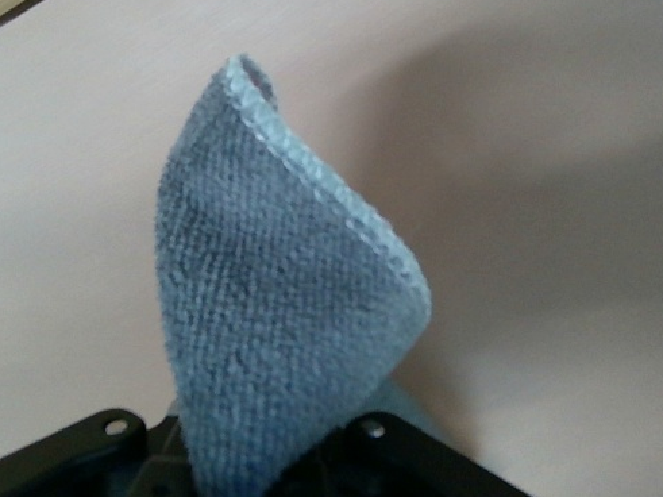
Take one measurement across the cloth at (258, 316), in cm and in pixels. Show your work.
Actual size ≈ 5.3 cm
Edges: (158, 196), (345, 422)
Size in the image = √((345 - 158)² + (422 - 196)²) = 293 px
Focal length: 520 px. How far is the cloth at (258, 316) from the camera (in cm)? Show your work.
Depth = focal length · actual size / size in the image = 520 · 5.3 / 293 = 9.4 cm
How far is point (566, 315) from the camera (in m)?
0.192
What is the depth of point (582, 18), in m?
0.163
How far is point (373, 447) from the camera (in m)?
0.103
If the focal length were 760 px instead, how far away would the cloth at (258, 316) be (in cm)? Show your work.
Depth = focal length · actual size / size in the image = 760 · 5.3 / 293 = 13.7 cm
